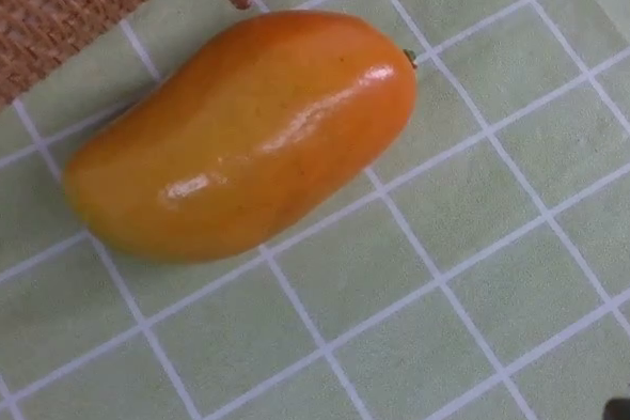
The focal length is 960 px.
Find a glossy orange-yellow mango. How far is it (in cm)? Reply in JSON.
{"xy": [280, 111], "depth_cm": 29.1}
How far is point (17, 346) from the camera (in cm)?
31.5
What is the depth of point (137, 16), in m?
0.362
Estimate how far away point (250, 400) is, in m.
0.318
